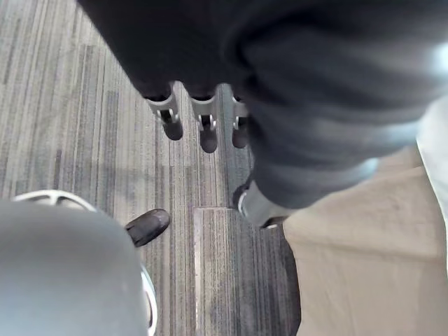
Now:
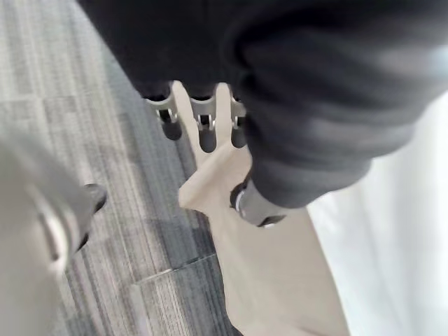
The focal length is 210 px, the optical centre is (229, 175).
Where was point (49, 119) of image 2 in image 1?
hidden
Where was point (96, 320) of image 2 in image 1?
[166, 223]
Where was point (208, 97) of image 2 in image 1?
on the gripper
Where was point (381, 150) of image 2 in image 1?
on the gripper
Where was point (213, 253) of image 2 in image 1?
hidden
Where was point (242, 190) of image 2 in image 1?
on the gripper
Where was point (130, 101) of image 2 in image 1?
hidden
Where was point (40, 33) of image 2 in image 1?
hidden
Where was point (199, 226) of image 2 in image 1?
hidden
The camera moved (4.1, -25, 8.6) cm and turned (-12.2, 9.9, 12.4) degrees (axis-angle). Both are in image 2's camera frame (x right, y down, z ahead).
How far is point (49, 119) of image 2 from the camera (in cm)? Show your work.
In image 1: hidden, so can't triangulate
Depth by eye ~ 45.2 cm
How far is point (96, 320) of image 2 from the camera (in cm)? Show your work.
In image 1: (166, 223)
Lens distortion: small
With the camera's turn undone = (166, 223) rotated by (12.2, -9.9, -12.4) degrees = (135, 196)
Shift in y = 196 - 320 = -124 px
Pixels from centre = 196 - 175 = 21 px
Depth = (focal length * move down - pixels from centre * move ahead) / shift = (210 * (-25) - 21 * 8.6) / (-124) = (-5250 - 180.6) / (-124) = -5430.6 / (-124) = 43.8 cm
